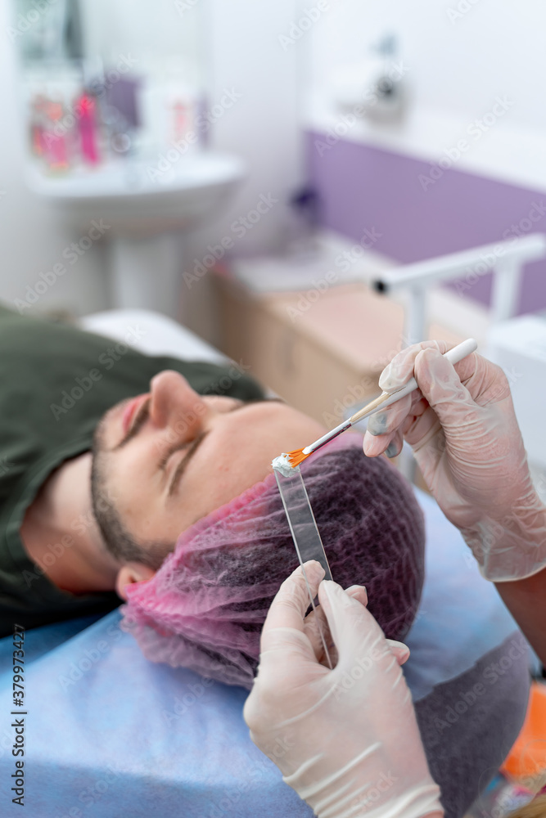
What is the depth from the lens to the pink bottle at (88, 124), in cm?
245.5
